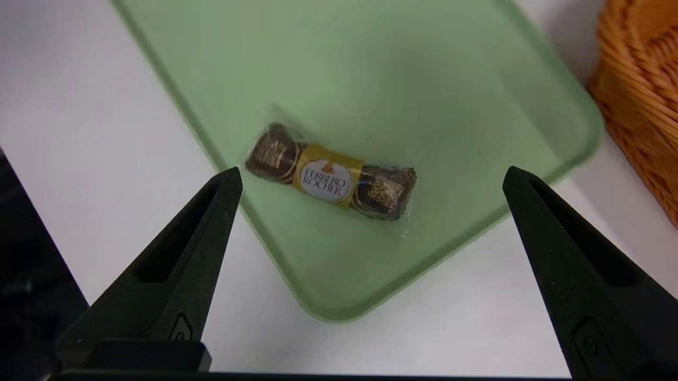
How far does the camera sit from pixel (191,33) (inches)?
Its depth is about 11.2 inches.

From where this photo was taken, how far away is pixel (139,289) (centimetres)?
Approximately 6.9 centimetres.

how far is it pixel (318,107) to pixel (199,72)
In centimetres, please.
The distance is about 10.2 centimetres.

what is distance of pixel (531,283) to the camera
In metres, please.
It's 0.258 metres away.

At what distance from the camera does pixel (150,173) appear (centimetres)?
Roughly 27.4 centimetres from the viewpoint.

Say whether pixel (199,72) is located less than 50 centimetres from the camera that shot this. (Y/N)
Y

